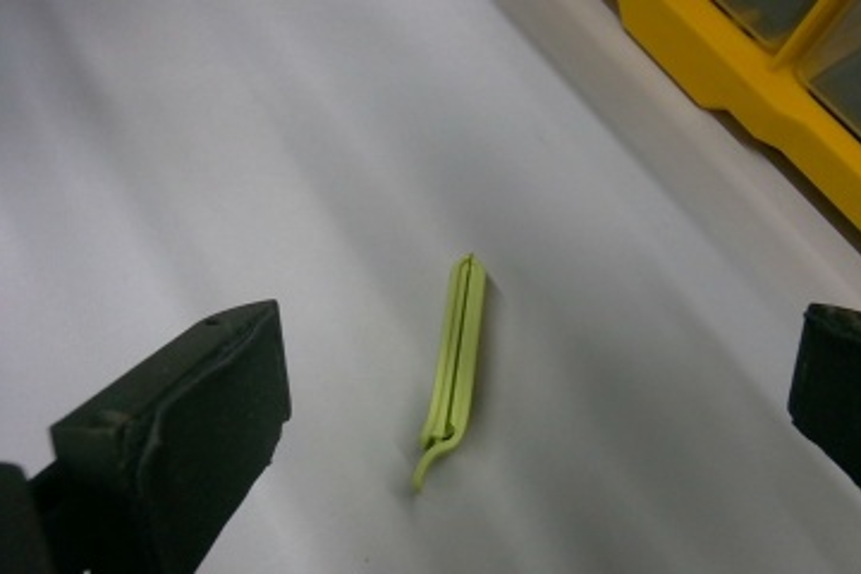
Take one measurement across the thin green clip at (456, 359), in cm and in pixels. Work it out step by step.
Actual size ≈ 5.6 cm
Edge pixels: (439, 454), (475, 259)
Size in pixels = √((475 − 439)² + (454 − 259)²) = 198 px
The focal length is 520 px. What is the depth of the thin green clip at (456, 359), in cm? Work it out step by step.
Distance from the camera = focal length × actual size / size in pixels = 520 × 5.6 / 198 = 14.7 cm
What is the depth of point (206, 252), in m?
0.16
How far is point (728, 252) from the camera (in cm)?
17.8
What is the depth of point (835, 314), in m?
0.08
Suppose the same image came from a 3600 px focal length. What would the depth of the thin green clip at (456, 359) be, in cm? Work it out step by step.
Distance from the camera = focal length × actual size / size in pixels = 3600 × 5.6 / 198 = 101.8 cm
